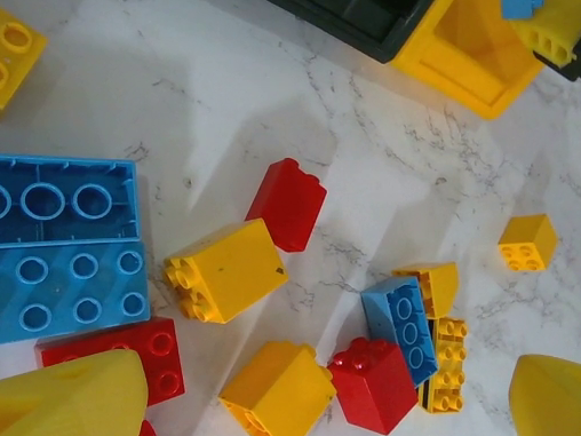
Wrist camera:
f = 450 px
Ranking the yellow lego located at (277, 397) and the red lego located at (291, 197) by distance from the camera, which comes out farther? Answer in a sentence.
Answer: Between the yellow lego located at (277, 397) and the red lego located at (291, 197), the one lying at greater depth is the red lego.
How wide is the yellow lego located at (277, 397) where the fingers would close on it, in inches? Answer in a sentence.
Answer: Width-wise, the yellow lego located at (277, 397) comes in at 1.7 in.
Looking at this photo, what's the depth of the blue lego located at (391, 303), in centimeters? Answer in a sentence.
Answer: In camera coordinates, the blue lego located at (391, 303) has a depth of 27.1 cm.
